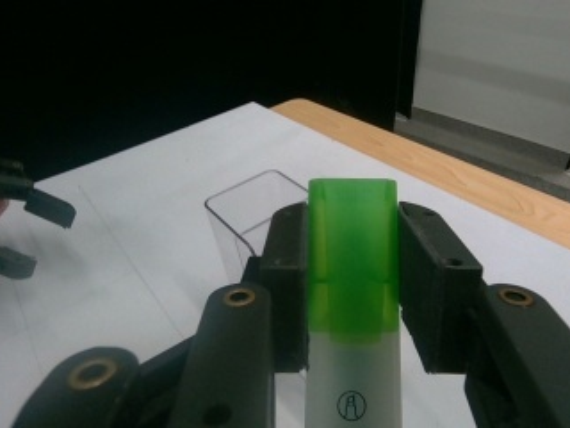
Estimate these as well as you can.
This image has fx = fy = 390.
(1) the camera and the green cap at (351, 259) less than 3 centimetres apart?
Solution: No
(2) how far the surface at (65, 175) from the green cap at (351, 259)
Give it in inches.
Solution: It's about 21.4 inches.
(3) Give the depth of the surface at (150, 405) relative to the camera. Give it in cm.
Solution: Looks like 6.2 centimetres.
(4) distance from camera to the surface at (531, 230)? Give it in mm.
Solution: Depth: 374 millimetres.
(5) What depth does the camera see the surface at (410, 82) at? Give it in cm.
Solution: It's roughly 179.3 centimetres from the lens.
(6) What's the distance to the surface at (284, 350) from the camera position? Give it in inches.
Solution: The camera is 3.0 inches from the surface at (284, 350).
